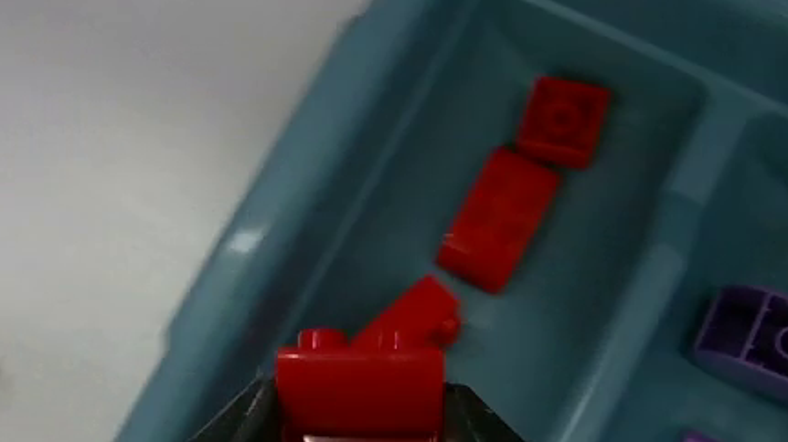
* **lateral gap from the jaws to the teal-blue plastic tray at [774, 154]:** 17 centimetres to the right
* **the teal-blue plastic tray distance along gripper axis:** 16 centimetres
